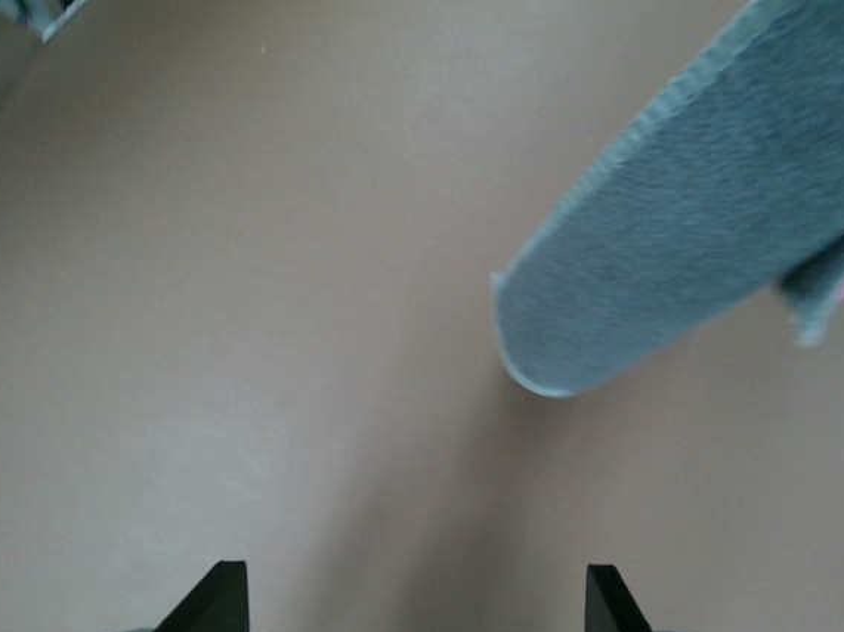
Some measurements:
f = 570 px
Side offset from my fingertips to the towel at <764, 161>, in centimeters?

9.2 to the right

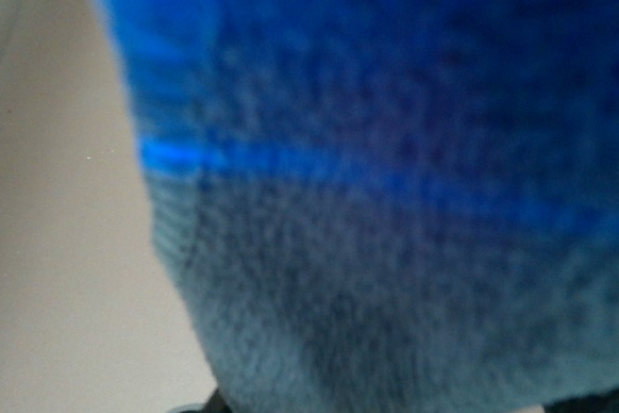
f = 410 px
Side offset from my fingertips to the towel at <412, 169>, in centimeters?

2.5 to the right

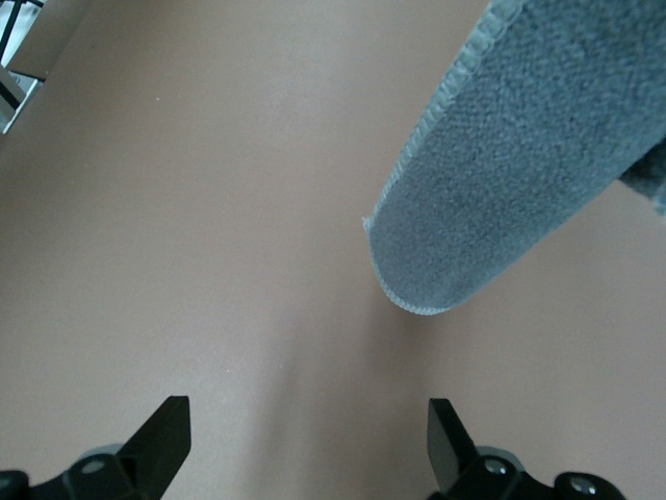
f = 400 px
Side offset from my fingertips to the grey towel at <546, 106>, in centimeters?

8.3 to the right

